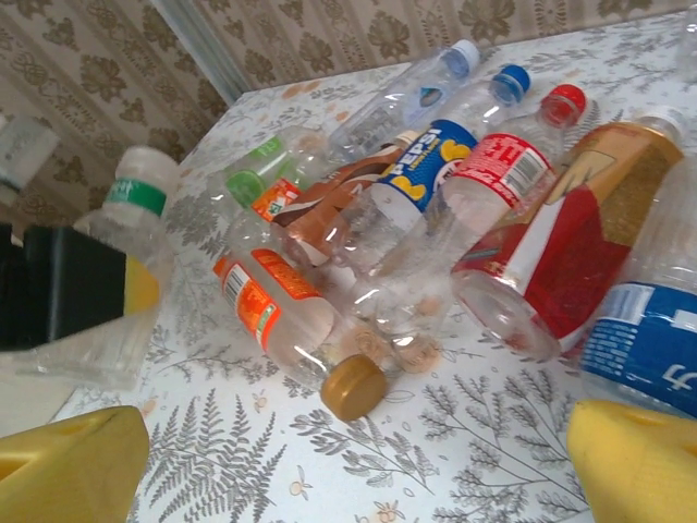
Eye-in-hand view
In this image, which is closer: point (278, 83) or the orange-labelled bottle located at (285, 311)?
The orange-labelled bottle located at (285, 311).

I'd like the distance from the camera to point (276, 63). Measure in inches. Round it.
~29 in.

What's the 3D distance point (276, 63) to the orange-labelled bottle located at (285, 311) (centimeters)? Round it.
~59 cm.

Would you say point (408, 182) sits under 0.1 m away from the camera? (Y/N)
N.

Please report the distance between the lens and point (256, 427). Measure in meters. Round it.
~0.31 m.

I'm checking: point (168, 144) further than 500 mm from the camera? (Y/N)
Y.

